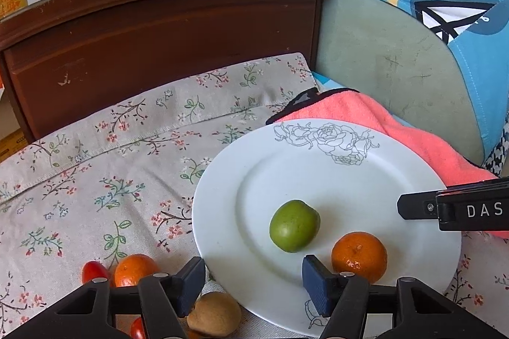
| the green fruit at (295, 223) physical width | 0.028m |
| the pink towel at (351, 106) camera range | 0.271m |
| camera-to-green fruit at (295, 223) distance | 0.163m |
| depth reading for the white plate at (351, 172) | 0.229m |
